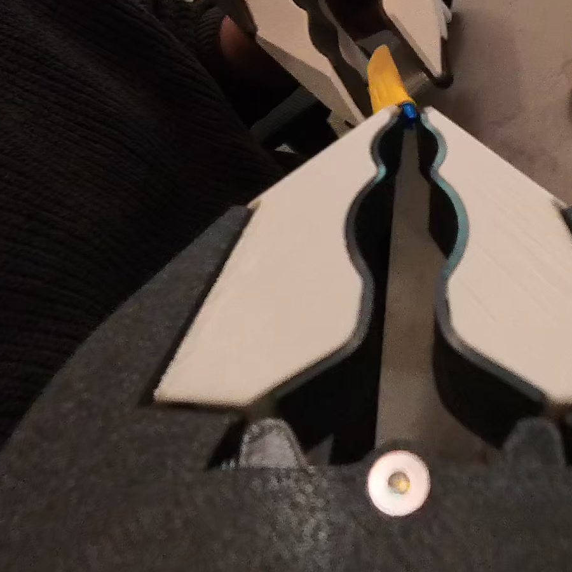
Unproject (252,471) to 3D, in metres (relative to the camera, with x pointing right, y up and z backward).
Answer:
(-0.002, -0.018, -0.062)

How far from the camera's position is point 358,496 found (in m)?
0.058

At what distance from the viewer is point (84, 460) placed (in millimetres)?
71

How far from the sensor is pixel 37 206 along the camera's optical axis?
9.71 inches

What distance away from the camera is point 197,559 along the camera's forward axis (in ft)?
0.188

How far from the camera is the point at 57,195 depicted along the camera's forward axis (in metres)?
0.254

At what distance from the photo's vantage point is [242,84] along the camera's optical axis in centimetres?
39.1

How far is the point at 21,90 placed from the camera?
0.258 m

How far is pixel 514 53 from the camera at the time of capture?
20.2 centimetres

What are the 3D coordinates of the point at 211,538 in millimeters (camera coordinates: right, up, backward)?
(-6, -22, -58)

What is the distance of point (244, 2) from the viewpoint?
185 mm
